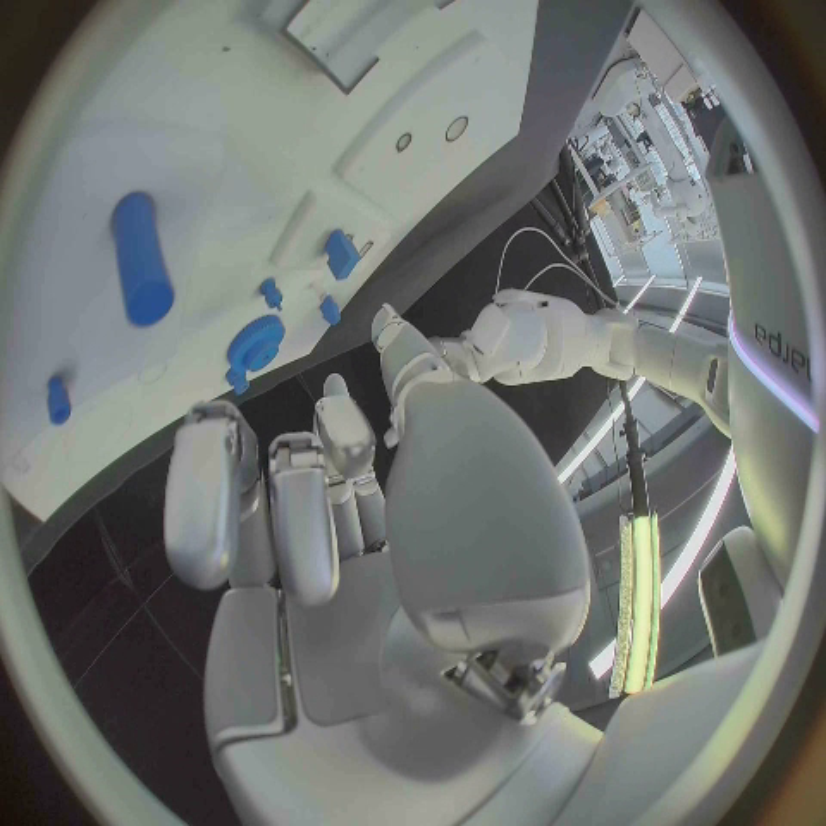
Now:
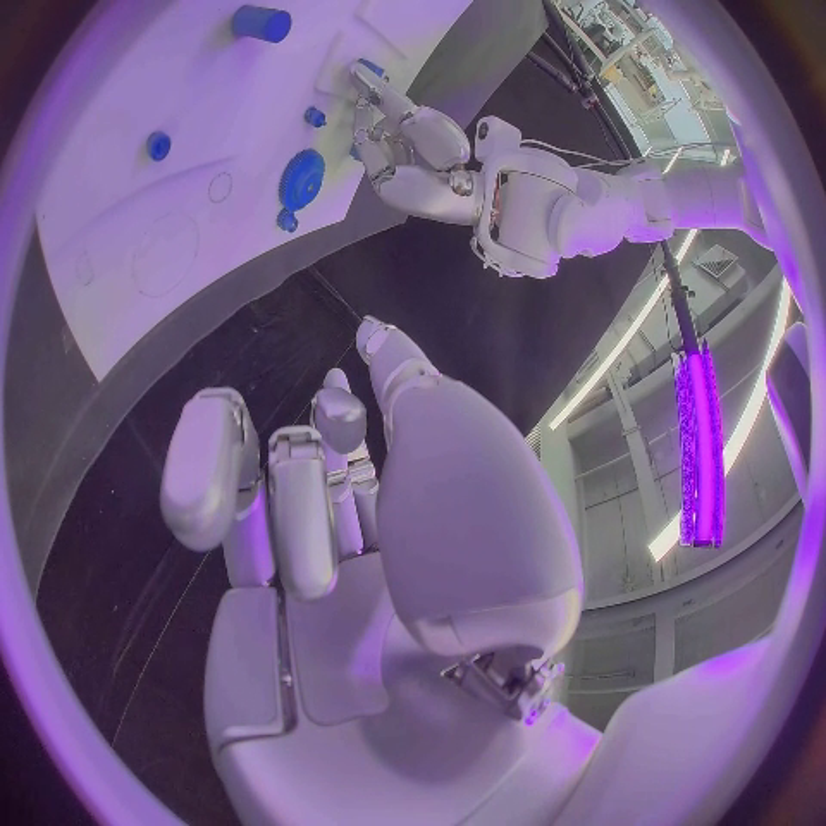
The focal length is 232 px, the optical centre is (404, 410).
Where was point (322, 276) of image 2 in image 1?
hidden
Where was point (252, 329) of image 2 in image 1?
hidden
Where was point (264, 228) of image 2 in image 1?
[209, 385]
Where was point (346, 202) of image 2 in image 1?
[311, 342]
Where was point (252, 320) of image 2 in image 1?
hidden
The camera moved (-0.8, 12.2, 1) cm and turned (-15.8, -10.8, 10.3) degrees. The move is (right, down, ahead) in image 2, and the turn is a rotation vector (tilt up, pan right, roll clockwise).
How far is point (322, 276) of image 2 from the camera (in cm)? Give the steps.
Match in image 1: hidden, so can't triangulate
Depth by eye ≈ 87.6 cm
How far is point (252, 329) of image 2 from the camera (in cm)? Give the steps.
Match in image 1: hidden, so can't triangulate
Depth by eye ≈ 67.4 cm
